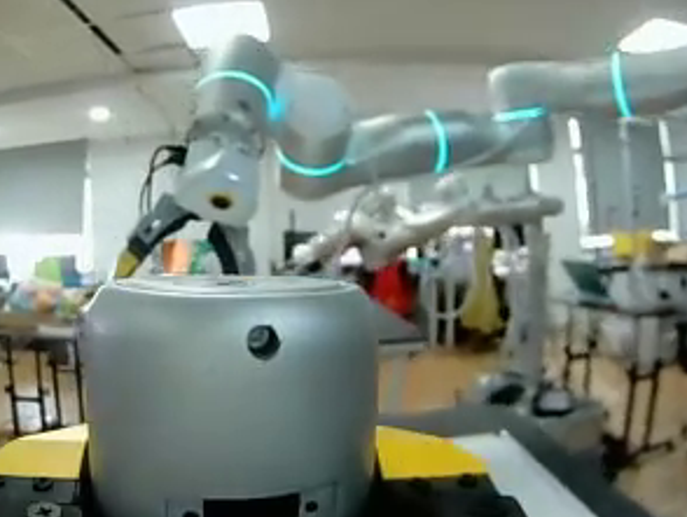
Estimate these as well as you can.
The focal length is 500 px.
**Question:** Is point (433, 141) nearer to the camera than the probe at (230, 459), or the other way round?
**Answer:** the probe at (230, 459)

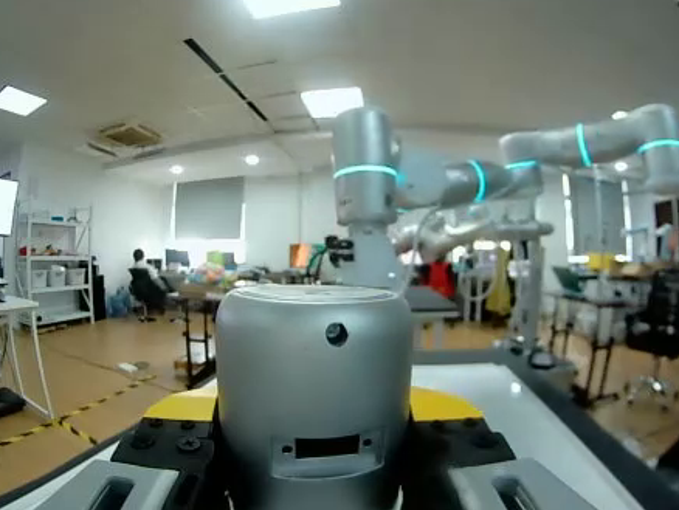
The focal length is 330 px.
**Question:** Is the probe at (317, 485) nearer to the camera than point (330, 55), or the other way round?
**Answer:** the probe at (317, 485)

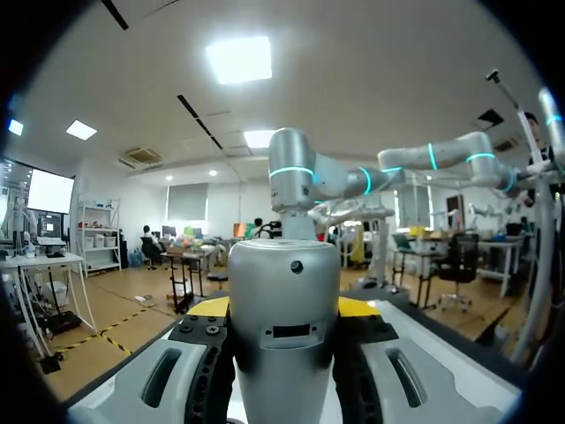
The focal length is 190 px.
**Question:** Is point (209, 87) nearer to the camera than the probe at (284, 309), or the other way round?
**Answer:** the probe at (284, 309)

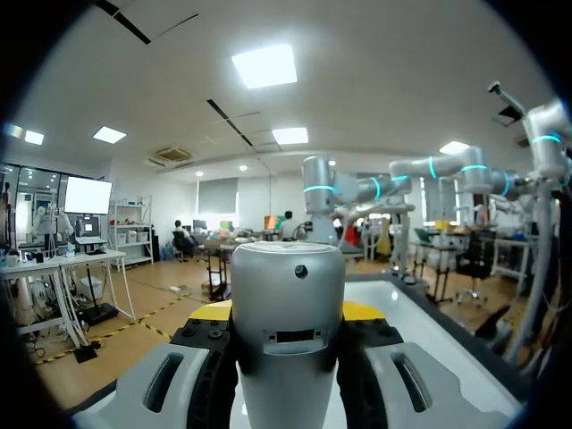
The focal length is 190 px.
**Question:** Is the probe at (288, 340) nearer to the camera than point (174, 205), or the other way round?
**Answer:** the probe at (288, 340)

